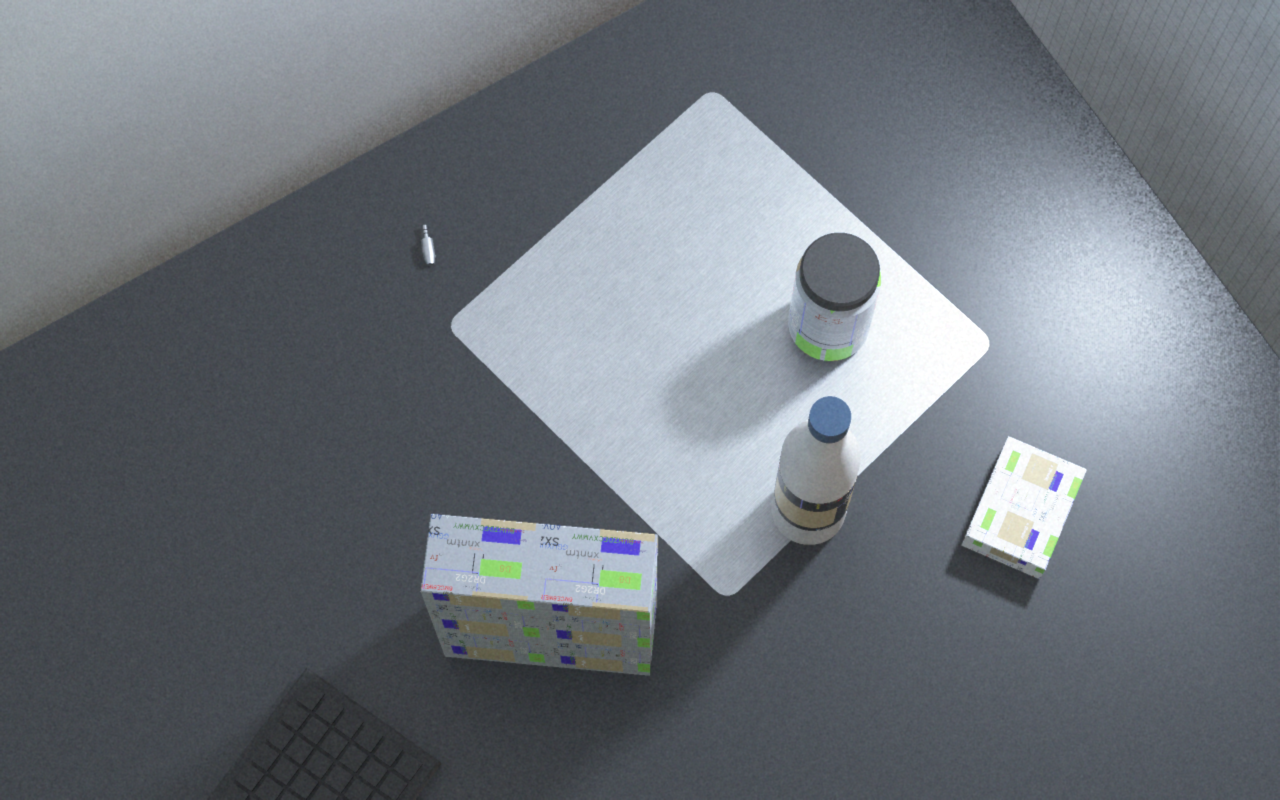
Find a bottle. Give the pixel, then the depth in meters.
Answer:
(816, 474), 1.667 meters

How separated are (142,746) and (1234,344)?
94.0cm

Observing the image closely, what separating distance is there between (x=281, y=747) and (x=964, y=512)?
0.572 metres

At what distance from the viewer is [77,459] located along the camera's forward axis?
184.2 centimetres

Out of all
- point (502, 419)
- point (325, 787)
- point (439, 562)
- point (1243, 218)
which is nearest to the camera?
point (439, 562)

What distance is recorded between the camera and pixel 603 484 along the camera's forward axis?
6.015 feet

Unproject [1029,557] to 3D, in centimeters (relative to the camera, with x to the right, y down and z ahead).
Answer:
(30.6, 12.4, 178.2)

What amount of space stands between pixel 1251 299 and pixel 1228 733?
54.4 centimetres

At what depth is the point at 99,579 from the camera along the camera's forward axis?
1808mm

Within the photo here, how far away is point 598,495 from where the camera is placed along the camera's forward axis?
6.005ft

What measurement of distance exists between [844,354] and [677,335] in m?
0.139

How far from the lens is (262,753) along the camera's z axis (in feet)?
5.724

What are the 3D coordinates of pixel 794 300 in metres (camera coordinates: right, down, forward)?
(0.123, -0.079, 1.806)

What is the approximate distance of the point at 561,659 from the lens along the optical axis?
1.756 m

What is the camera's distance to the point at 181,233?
2.417 m

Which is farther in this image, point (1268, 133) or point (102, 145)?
point (102, 145)

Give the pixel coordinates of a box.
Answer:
(1024, 507)

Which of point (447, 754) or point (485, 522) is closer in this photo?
point (485, 522)

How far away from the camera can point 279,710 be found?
5.770 feet
